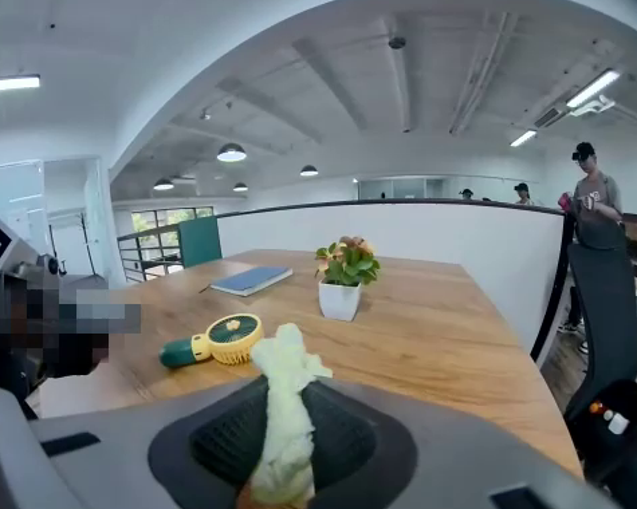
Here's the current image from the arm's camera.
[INFO] camera-nearest of the point at <436, 304> and the point at <305, 241>: the point at <436, 304>
[INFO] camera-nearest of the point at <128, 117> and the point at <288, 110>: the point at <128, 117>
[INFO] camera-nearest of the point at <126, 135> and the point at <424, 157>: the point at <126, 135>
[INFO] depth to the point at <161, 355>: 0.19 metres
[INFO] the point at <436, 304>–the point at <424, 157> distance: 5.56 metres
[INFO] point-to-point distance the point at <161, 355>–the point at <305, 241>: 0.85 metres
